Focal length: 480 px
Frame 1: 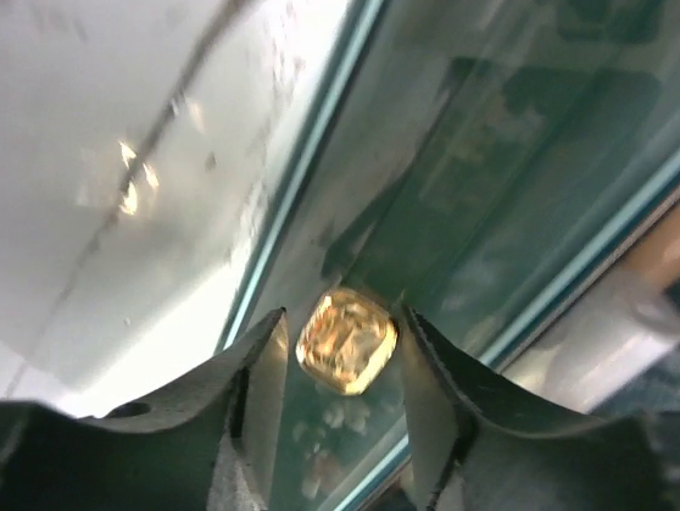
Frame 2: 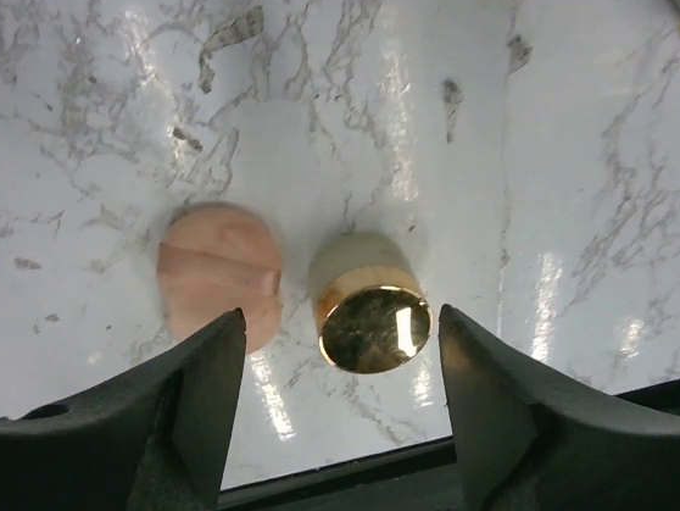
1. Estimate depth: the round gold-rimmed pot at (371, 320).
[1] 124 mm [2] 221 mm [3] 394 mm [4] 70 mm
2
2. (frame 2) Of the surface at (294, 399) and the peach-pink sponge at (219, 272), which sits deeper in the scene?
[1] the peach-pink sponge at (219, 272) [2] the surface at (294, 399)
2
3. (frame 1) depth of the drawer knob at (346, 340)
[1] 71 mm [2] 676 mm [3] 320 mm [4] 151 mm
4
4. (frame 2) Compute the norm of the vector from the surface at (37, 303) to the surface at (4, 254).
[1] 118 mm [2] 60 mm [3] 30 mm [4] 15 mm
3
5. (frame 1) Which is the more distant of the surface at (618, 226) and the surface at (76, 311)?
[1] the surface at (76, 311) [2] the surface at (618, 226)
2
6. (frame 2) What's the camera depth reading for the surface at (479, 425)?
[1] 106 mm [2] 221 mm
1
